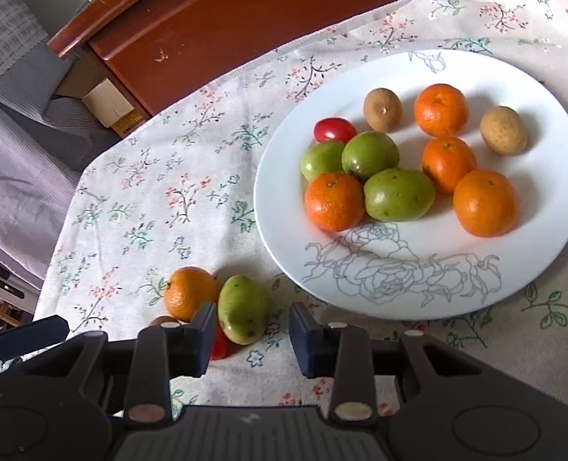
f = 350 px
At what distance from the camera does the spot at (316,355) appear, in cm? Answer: Maybe 9.7 cm.
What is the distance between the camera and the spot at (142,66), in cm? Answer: About 32.8 cm.
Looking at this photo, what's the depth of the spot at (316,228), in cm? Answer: Approximately 19.3 cm.
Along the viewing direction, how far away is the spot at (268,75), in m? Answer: It's roughly 0.313 m from the lens.
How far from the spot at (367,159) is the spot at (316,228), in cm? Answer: It comes to 4.7 cm.
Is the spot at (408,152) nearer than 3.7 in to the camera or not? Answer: no
